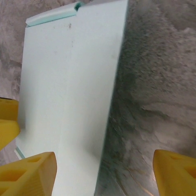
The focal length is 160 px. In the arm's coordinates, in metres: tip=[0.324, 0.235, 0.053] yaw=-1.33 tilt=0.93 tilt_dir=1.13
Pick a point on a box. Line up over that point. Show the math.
Box: at (70, 90)
Going straight down, the gripper lands at: (140, 148)
Error right in the picture ≈ -0.027 m
Error up in the picture ≈ 0.044 m
Picture right, in the arm's axes = (cos(yaw), sin(yaw)) = (cos(-1.33), sin(-1.33)) = (0.238, -0.971)
Picture up, in the arm's axes = (-sin(yaw), cos(yaw)) = (0.971, 0.238)
Move = error right × picture right + error up × picture up = -0.027 × (0.238, -0.971) + 0.044 × (0.971, 0.238) = (0.036, 0.037) m
New position = tip + move = (0.324, 0.235) + (0.036, 0.037) = (0.360, 0.272) m
Length of the move = √(0.036² + 0.037²) = 0.052 m
Lined up already (within 0.02 m)? 0.052 ≥ 0.02, so no
